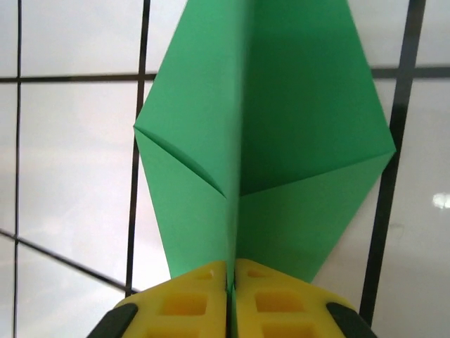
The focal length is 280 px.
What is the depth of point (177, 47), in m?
0.110
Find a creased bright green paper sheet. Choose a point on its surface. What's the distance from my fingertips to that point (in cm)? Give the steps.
Where the fingertips would meet: at (230, 274), depth ≈ 9.3 cm
Creased bright green paper sheet: at (263, 136), depth ≈ 9.5 cm
Forward = object depth - fingertip depth = 9.5 - 9.3 = 0.2 cm
Right of the fingertips ≈ 1.1 cm
Down from the fingertips ≈ -4.6 cm
Straight-line distance = sqrt(forward^2 + right^2 + down^2) = sqrt(0.2^2 + 1.1^2 + (-4.6)^2) = 4.7 cm
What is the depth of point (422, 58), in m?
0.076
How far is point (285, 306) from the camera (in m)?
0.070
